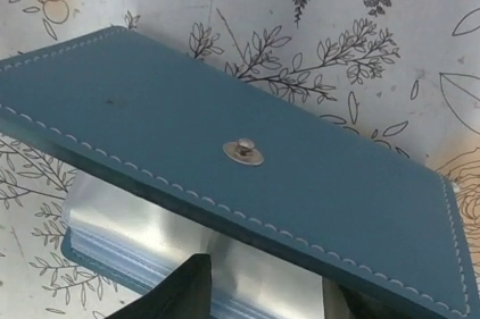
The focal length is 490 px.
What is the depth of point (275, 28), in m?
0.148
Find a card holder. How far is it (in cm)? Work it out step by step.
Position in the image: (124, 108)
Opposite edges: (13, 56), (472, 272)
Size in the image = √((472 − 13)² + (272 − 56)²) = 507 px
Physical size ≈ 10.9 cm
Depth = focal length × physical size / size in the image = 490 × 10.9 / 507 = 10.5 cm
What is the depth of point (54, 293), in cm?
18.8
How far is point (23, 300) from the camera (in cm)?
19.1
